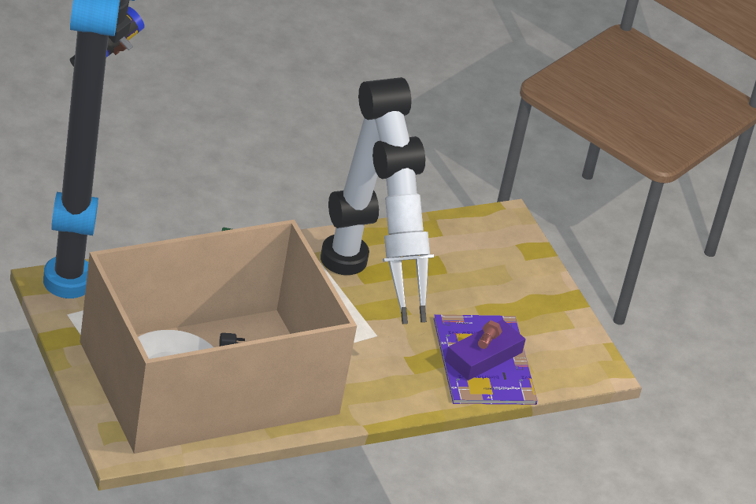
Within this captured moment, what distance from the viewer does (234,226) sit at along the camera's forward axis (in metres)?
6.42

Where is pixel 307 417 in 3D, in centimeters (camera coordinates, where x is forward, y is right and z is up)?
(493.8, -12.8, -30.2)

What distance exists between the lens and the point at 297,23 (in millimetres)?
7082

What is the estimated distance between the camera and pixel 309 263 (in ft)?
16.30

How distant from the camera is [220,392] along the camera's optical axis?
4797mm

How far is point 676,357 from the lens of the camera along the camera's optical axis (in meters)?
6.30

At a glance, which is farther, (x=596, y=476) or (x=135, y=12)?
(x=596, y=476)

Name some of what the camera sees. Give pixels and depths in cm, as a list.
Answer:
- charger [229,339]: 503.9 cm

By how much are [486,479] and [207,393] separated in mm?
1259

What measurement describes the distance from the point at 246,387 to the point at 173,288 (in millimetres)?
293

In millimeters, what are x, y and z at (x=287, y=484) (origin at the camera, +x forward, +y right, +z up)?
(5795, -193, -498)

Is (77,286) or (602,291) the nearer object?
(77,286)

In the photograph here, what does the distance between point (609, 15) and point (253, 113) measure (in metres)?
1.13

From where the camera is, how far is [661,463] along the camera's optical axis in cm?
602.0

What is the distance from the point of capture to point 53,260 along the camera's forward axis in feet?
16.80

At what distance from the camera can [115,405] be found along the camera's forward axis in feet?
15.97

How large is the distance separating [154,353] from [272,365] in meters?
0.30

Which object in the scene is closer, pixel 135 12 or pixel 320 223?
pixel 135 12
